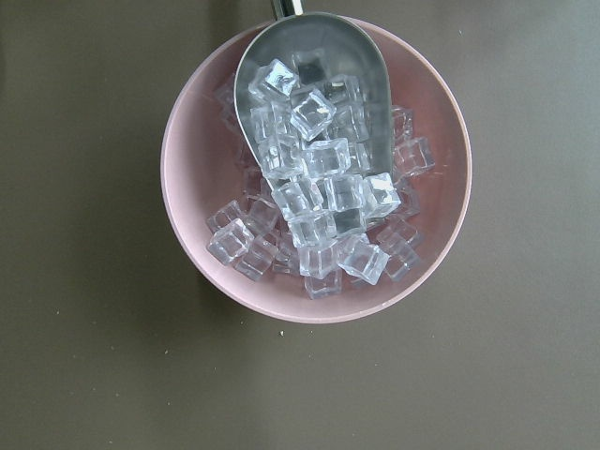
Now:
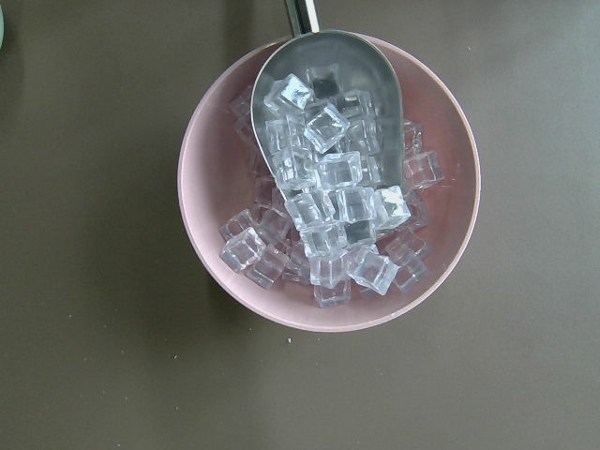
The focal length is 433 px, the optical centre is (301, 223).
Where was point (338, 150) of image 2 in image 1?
[326, 137]
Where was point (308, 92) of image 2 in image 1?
[294, 78]
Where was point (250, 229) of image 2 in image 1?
[238, 220]
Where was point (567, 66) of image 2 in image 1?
[561, 48]
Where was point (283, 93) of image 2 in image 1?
[267, 79]
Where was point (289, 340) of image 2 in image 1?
[281, 333]
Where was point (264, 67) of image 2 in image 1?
[247, 52]
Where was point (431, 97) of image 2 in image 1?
[421, 82]
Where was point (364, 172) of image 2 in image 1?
[352, 159]
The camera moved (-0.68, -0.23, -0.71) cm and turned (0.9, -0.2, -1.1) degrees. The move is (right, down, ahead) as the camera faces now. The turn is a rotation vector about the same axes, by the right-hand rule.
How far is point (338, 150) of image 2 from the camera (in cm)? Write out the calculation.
Same point in image 1: (326, 137)
Lens distortion: small
With the camera's turn undone = (326, 137) rotated by (-0.9, 0.2, 1.1) degrees = (329, 145)
Disparity in x = 329 − 338 = -9 px, too small to triangulate
Depth ≈ 29.6 cm
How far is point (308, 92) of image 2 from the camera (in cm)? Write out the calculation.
Same point in image 1: (294, 78)
Lens distortion: small
With the camera's turn undone = (294, 78) rotated by (-0.9, 0.2, 1.1) degrees = (298, 85)
Disparity in x = 298 − 308 = -10 px
Pixels from centre = 298 − 301 = -3 px
Depth = (focal length × move right − pixels from centre × move ahead) / disparity = (433 × (-0.68) − (-3) × (-0.71)) / (-10) = (-294.44 − 2.13) / (-10) = -296.57 / (-10) = 29.7 cm
